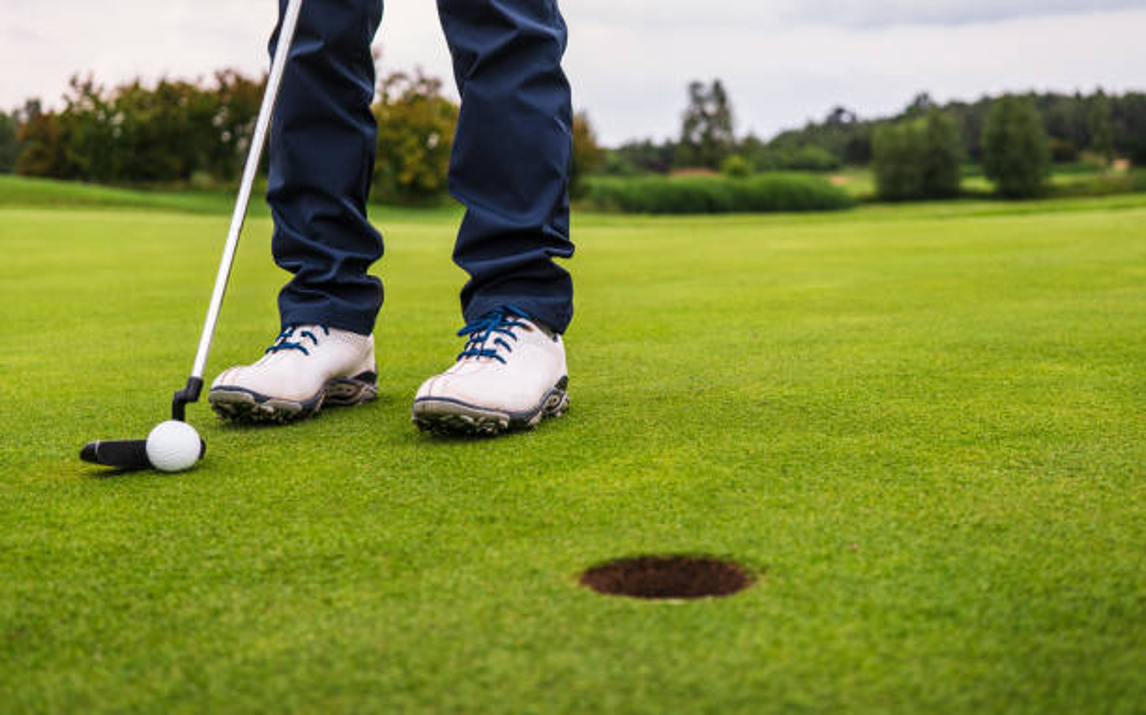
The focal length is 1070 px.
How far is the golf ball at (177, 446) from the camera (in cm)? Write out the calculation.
Opposite edges: (144, 446), (203, 446)
Actual size ≈ 9.6 cm
Apparent size = 203 − 144 = 59 px
Distance from the camera = focal length × actual size ÷ apparent size = 1070 × 9.6 ÷ 59 = 174.1 cm
